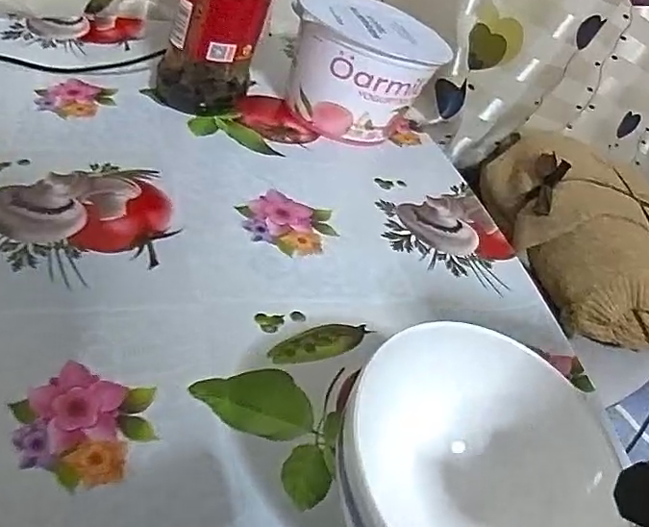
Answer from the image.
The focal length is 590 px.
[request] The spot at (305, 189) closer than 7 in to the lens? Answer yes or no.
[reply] No.
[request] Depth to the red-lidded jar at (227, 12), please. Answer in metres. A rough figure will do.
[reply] 0.34 m.
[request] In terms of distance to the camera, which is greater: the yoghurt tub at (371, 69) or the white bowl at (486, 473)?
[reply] The yoghurt tub.
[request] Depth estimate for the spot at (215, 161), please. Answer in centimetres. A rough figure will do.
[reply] 36 cm.
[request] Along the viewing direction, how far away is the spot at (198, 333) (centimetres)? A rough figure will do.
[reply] 26 cm.
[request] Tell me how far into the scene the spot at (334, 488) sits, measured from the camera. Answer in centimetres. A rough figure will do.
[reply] 22 cm.
